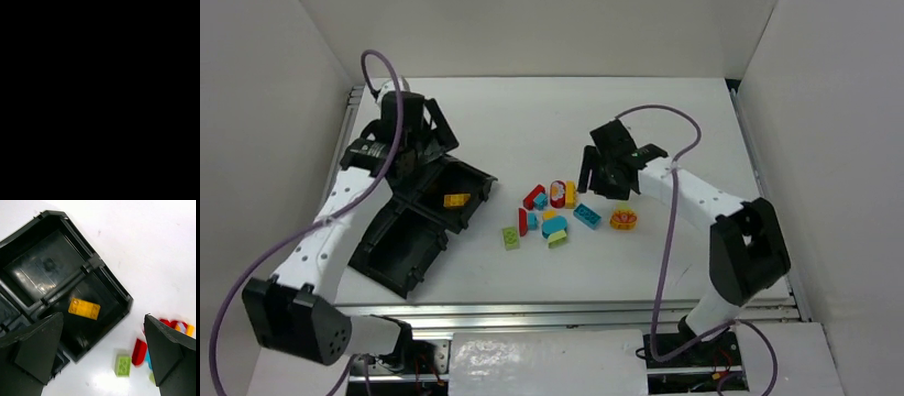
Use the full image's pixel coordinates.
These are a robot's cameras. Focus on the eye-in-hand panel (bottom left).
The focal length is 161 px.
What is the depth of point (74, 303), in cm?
34.6
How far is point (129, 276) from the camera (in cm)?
40.3
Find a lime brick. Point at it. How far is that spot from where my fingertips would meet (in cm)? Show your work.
Where the fingertips would meet: at (102, 317), depth ≈ 14.9 cm
Lime brick: at (123, 365), depth ≈ 38.0 cm
Forward = object depth - fingertip depth = 38.0 - 14.9 = 23.1 cm
Right of the fingertips ≈ 4.1 cm
Down from the fingertips ≈ 14.2 cm
Straight-line distance = √(forward² + right² + down²) = √(23.1² + 4.1² + 14.2²) = 27.4 cm
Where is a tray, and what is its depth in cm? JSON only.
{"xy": [104, 316], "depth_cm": 38.0}
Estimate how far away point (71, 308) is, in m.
0.343
